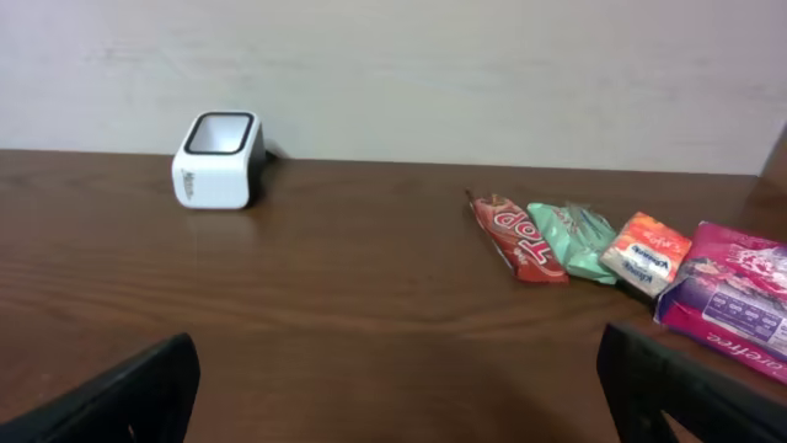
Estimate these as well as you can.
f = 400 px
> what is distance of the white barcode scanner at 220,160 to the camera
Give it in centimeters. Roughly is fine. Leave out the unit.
46
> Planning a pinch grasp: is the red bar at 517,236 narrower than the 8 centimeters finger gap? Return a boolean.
true
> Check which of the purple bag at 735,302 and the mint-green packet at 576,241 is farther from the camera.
mint-green packet
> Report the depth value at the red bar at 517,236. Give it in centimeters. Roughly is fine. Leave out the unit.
41
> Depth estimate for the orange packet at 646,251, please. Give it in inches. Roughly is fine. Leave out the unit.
13
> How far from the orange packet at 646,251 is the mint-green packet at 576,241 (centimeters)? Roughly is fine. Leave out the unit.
6
